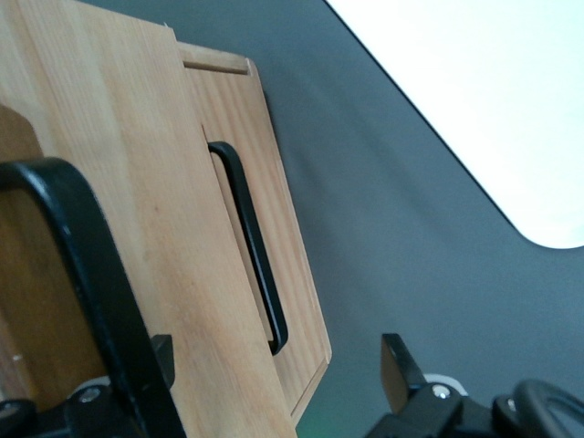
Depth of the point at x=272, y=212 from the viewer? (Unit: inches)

The z-distance from the camera to the point at x=272, y=212 is 13.2 in.

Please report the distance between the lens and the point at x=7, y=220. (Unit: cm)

From the viewpoint of this photo, the point at x=7, y=220 is 10.5 cm away.

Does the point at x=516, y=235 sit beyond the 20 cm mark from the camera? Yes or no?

Yes.

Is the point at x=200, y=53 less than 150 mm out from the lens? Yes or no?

No.

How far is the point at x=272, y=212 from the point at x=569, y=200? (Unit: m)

Between the point at x=272, y=212 and the point at x=569, y=200, the distance is 0.243 m.

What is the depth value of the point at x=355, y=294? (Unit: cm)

The distance between the lens and the point at x=355, y=294 is 37.5 cm.

